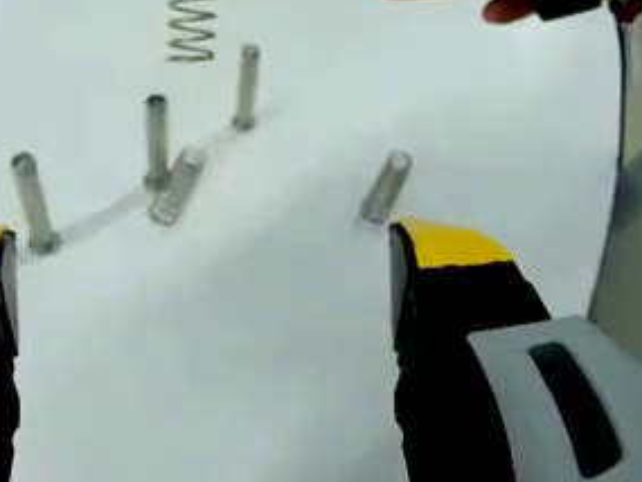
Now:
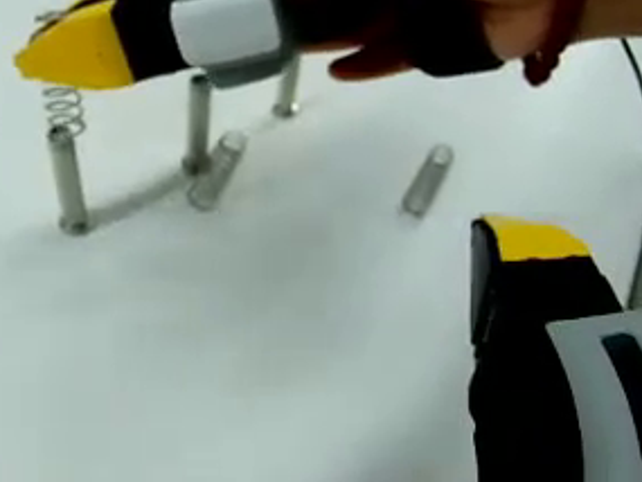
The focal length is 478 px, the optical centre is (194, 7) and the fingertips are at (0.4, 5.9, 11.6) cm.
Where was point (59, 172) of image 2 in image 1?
[25, 196]
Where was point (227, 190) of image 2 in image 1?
[189, 205]
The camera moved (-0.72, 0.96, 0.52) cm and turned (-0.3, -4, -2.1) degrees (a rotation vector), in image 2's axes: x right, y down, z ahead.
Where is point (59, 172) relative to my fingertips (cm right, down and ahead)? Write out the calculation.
In image 1: (25, 196)
Lens distortion: too large to triangulate
Depth ≈ 19.2 cm
Right of the camera ≈ -5.8 cm
Down from the camera ≈ 7.1 cm
Offset = (right, down, depth) - fingertips = (-5.8, 7.1, 19.2) - (0.4, 5.9, 11.6) = (-6.2, 1.2, 7.6) cm
Between the fingers? no
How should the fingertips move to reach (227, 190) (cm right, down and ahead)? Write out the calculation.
In image 1: (189, 205)
Lens distortion: too large to triangulate
Depth ≈ 24.0 cm
Right of the camera ≈ 1.8 cm
Down from the camera ≈ 9.7 cm
Offset = (right, down, depth) - fingertips = (1.8, 9.7, 24.0) - (0.4, 5.9, 11.6) = (1.4, 3.8, 12.4) cm
Between the fingers? no
